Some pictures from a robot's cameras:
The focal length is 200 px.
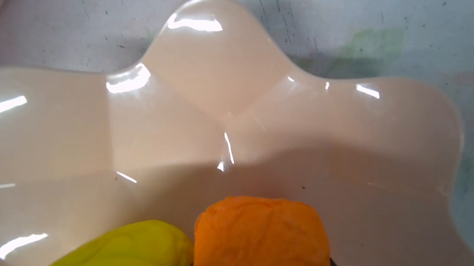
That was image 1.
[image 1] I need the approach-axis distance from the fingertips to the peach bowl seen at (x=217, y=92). About 5 cm along the axis.
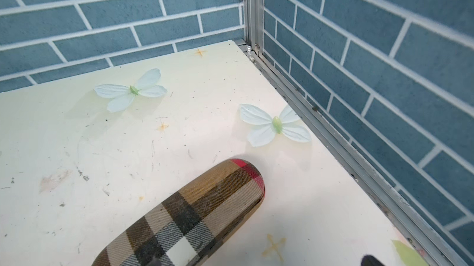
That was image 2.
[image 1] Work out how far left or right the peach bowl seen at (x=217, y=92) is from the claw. It comes to 2 cm to the left.
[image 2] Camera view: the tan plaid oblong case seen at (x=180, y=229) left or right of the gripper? It's left for the tan plaid oblong case seen at (x=180, y=229).
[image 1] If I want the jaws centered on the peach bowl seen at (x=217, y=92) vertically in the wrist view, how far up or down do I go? You need 7 cm up.
